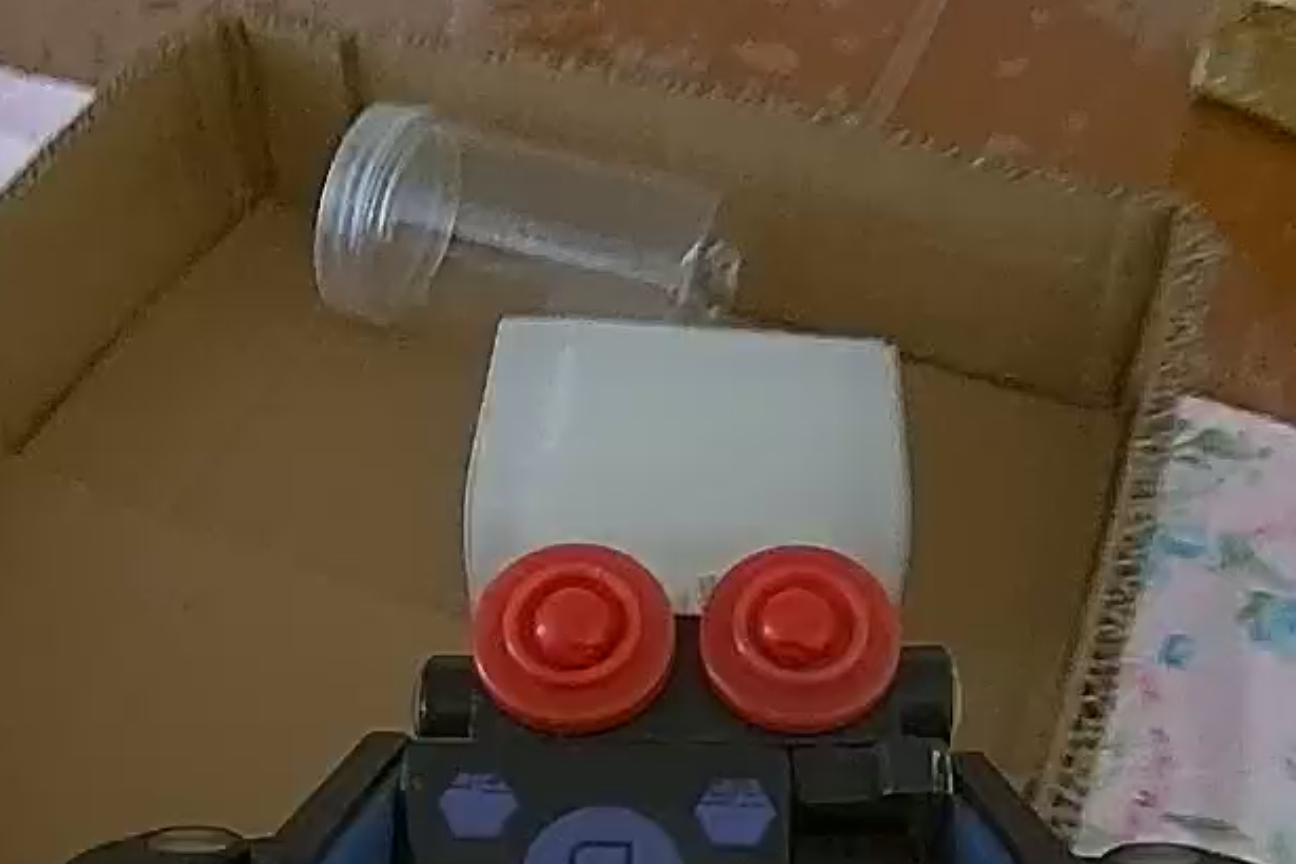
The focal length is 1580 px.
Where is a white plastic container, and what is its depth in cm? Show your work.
Pixel: (690, 447)
Opposite edges: (473, 454), (906, 480)
Size in the image = sqrt((906 - 473)^2 + (480 - 454)^2) = 434 px
Real size ≈ 8.2 cm
Distance from the camera = focal length * real size / size in the image = 1580 * 8.2 / 434 = 29.9 cm
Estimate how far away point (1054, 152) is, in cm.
46.9
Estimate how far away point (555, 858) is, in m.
0.119
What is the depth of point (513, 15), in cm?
52.1
